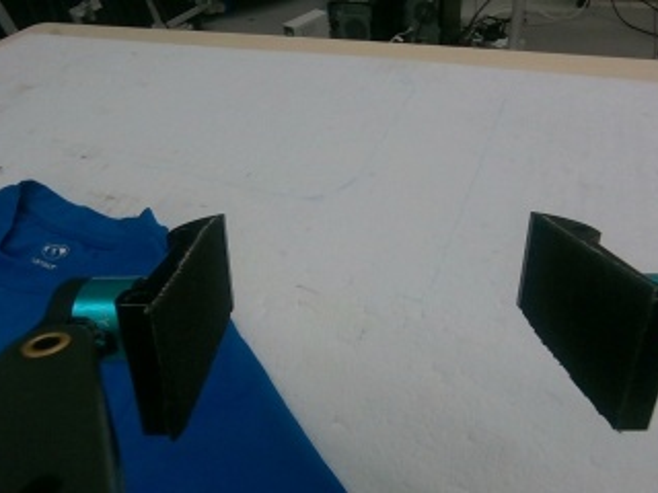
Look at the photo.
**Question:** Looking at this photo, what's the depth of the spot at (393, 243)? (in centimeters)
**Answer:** 24.9 cm.

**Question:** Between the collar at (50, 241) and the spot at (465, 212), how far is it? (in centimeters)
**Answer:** 26.1 cm.

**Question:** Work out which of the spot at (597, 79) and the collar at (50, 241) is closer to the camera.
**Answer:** The collar at (50, 241).

